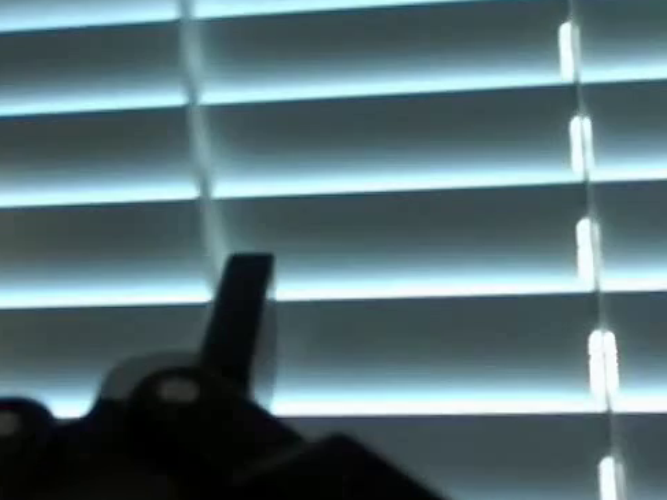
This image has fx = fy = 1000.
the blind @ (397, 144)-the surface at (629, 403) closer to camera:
surface at (629, 403)
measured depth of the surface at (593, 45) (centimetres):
23.5
